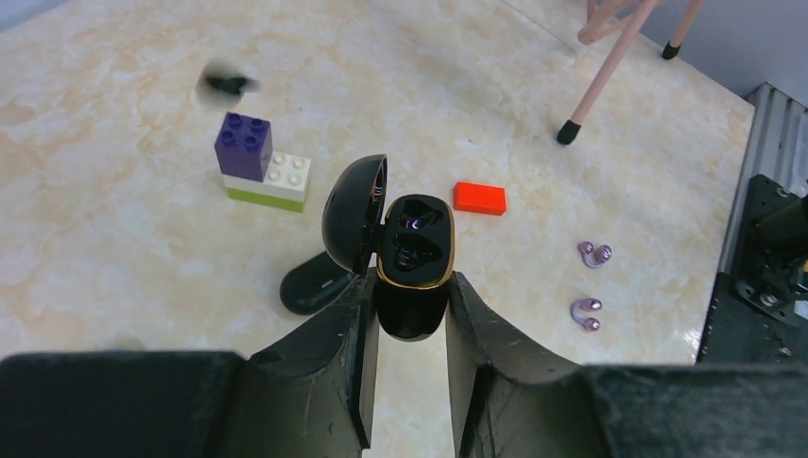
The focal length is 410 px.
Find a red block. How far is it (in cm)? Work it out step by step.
Pixel: (478, 197)
Edge pixels: (454, 195), (506, 202)
Apparent size = √((506 − 454)² + (202 − 195)²) = 52 px
Actual size ≈ 5.3 cm
Distance from the camera = focal length × actual size / apparent size = 410 × 5.3 / 52 = 41.8 cm
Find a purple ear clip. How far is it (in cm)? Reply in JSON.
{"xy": [587, 304], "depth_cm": 38.1}
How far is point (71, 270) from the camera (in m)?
0.302
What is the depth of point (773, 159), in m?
0.559
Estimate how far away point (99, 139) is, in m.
0.350
